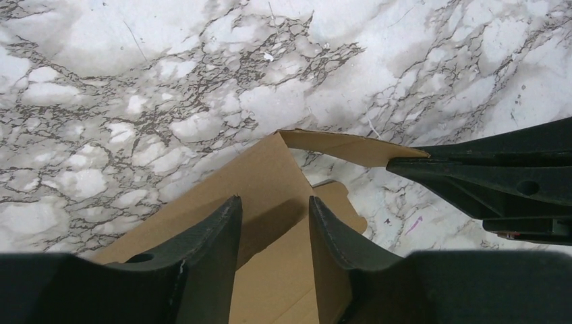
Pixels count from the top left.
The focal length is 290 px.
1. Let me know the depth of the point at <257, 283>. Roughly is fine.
Close to 26 centimeters.
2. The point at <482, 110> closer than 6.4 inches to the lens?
no
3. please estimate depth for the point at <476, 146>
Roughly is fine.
The camera is 18 centimeters from the point at <476, 146>.
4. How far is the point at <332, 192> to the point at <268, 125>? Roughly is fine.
Just about 8 centimeters.
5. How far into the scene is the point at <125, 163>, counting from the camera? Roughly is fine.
22 centimeters.
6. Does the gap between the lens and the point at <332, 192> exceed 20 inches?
no
